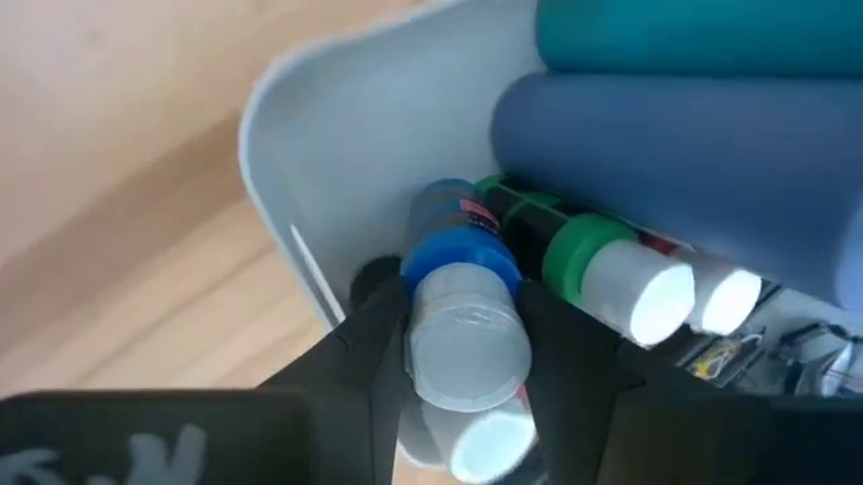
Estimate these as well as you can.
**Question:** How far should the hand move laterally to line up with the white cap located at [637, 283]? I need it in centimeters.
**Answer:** Right by 4.9 cm.

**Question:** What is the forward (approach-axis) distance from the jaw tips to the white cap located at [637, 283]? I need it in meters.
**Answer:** 0.016 m.

